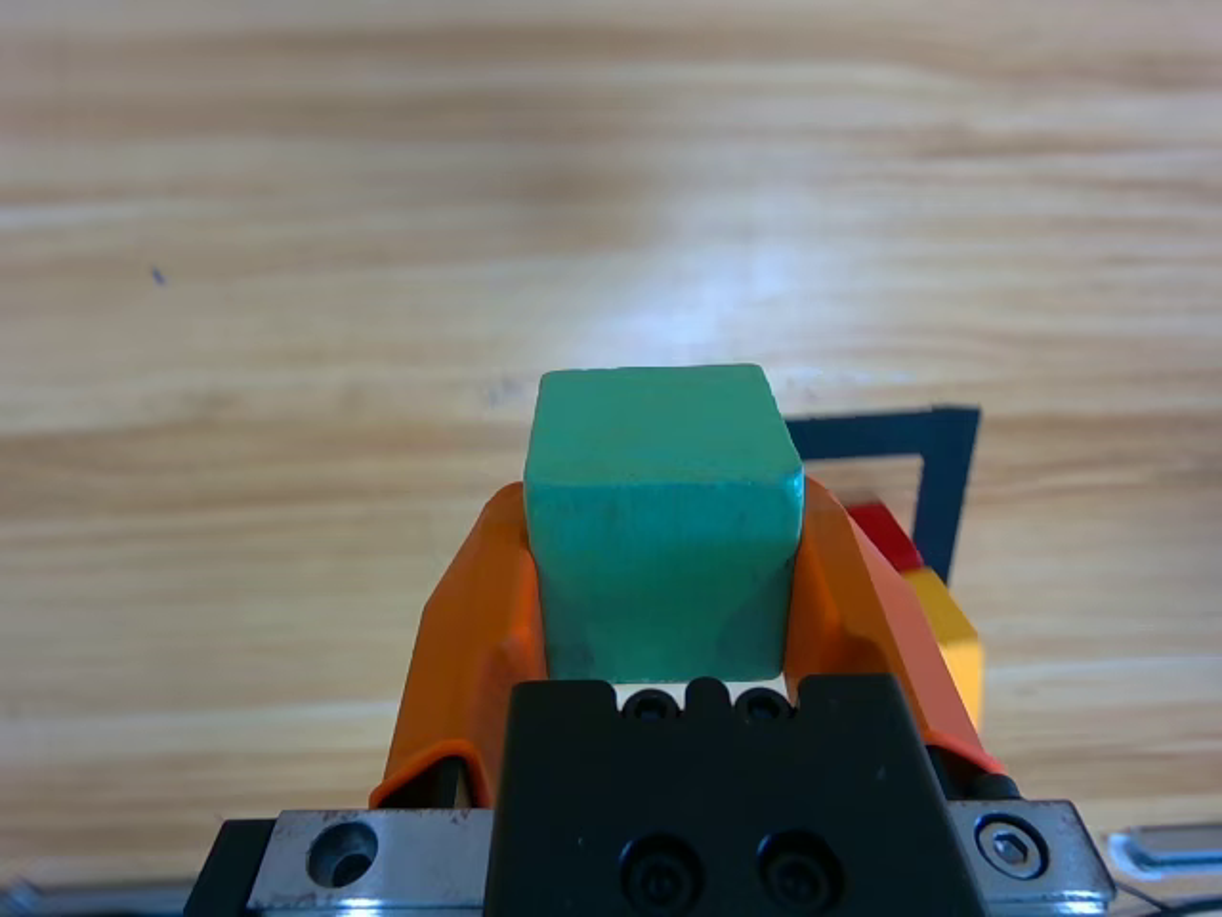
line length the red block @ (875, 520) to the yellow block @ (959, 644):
3 inches
